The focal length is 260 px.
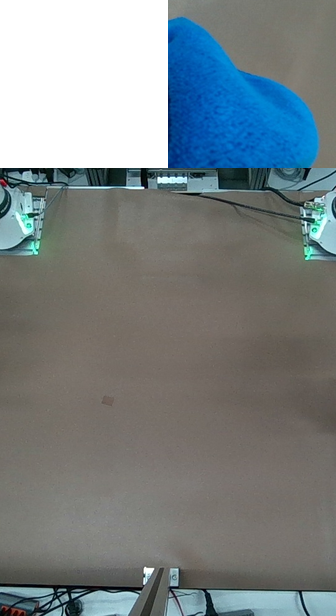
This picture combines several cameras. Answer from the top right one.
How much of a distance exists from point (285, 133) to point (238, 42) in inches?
9.91

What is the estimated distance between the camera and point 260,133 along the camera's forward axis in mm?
69

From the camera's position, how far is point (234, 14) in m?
0.316

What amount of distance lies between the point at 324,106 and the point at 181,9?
0.216m

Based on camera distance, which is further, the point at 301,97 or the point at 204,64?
the point at 301,97

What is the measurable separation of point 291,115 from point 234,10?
24.4 centimetres

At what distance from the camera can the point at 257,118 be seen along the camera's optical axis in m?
0.071

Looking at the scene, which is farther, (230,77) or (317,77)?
(317,77)

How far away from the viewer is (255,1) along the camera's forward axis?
327 millimetres

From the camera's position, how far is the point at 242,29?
0.319 metres

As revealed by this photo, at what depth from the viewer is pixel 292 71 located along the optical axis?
0.342m

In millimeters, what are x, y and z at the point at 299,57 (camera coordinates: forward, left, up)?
(346, -58, 33)

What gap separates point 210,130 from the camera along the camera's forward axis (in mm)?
65

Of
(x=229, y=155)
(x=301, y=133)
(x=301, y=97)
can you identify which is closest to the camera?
(x=229, y=155)

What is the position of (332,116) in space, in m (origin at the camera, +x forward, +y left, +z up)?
(0.362, -0.102, -0.042)

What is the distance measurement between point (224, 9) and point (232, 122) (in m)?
0.266

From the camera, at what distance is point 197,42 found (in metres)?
0.092

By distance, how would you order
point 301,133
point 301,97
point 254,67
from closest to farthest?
point 301,133
point 254,67
point 301,97

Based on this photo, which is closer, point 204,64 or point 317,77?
point 204,64

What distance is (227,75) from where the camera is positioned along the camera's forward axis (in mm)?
79

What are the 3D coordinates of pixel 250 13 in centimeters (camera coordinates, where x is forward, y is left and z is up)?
(32.4, 0.2, 8.7)

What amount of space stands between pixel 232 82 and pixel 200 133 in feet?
0.063
